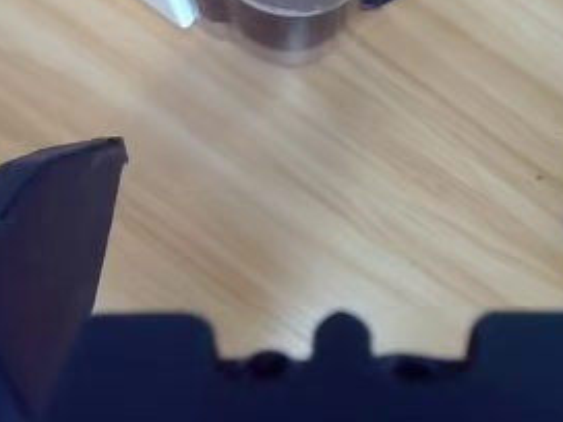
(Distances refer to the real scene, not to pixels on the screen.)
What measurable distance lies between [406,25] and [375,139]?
0.065 metres

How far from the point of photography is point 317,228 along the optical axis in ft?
1.047

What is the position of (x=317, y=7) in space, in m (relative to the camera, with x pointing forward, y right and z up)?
(0.241, 0.014, 0.082)

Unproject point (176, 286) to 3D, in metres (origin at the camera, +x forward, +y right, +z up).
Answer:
(0.316, -0.052, -0.037)

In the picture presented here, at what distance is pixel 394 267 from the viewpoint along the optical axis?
1.049 feet

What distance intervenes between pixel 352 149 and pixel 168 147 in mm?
95

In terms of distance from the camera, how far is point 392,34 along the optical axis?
324mm

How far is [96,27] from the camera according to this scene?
319 mm

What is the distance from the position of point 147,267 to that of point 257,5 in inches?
5.65

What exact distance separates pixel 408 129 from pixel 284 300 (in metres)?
0.111

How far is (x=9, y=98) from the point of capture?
317 mm

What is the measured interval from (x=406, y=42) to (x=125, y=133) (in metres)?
0.155

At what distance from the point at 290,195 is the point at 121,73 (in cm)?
10.7

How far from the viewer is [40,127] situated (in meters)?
0.317

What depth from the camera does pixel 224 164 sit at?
0.319m

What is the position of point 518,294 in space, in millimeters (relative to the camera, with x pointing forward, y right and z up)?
(321, 126, -45)

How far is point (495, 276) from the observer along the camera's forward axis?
0.321 meters

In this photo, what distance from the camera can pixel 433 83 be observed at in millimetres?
324
